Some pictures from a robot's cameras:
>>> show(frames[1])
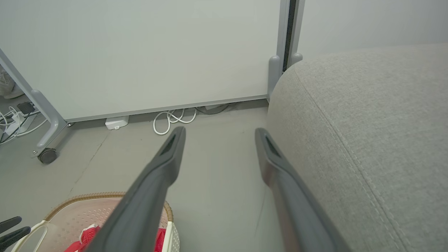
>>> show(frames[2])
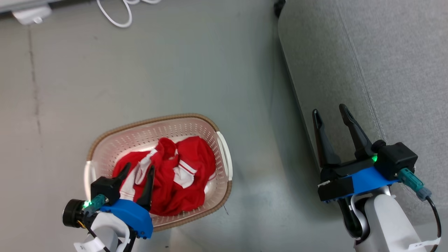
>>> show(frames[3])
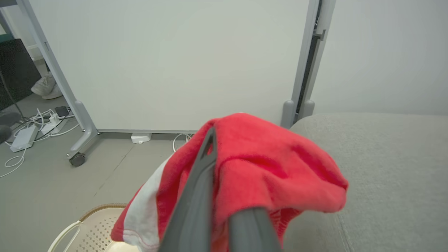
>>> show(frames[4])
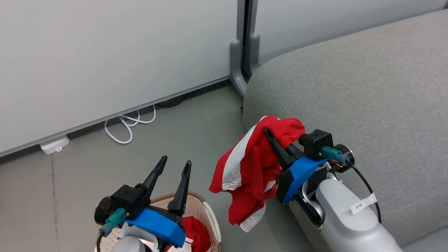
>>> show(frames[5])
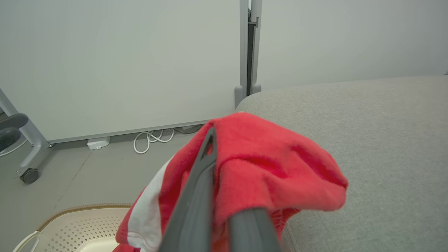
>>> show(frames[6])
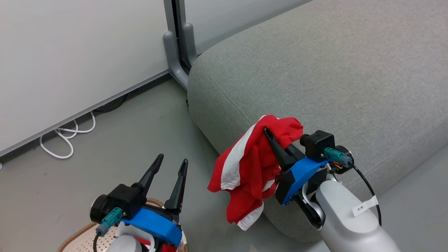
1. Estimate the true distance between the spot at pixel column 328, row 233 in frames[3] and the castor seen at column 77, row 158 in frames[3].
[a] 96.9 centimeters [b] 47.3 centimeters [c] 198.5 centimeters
[a]
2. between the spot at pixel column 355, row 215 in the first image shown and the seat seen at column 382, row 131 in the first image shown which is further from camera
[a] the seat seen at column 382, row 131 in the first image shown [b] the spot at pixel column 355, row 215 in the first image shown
[a]
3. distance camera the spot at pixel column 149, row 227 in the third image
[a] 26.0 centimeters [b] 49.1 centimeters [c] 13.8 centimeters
[c]
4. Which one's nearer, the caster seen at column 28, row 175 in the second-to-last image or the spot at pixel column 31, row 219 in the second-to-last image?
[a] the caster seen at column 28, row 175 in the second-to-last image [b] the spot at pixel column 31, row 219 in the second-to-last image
[b]
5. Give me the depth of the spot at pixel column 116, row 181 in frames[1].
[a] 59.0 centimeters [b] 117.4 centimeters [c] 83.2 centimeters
[a]
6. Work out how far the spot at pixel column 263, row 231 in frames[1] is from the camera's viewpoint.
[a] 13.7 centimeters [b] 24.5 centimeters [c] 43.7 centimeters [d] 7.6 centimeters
[c]
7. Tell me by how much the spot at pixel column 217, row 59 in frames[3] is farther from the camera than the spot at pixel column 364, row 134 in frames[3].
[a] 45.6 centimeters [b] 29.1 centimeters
[b]
